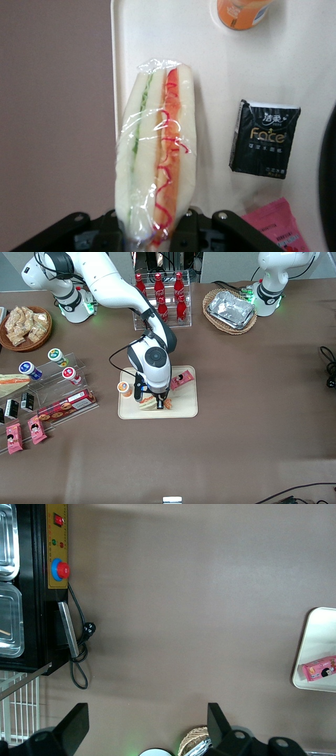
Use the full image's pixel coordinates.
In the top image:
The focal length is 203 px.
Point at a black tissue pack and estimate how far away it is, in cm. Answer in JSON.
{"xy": [264, 139], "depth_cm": 19.0}
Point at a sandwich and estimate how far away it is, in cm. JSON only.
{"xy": [154, 157], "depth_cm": 11.9}
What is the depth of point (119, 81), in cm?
23.0
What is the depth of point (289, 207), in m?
0.20
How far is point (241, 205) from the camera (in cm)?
22.8
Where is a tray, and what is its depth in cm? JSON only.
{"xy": [220, 78], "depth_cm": 21.7}
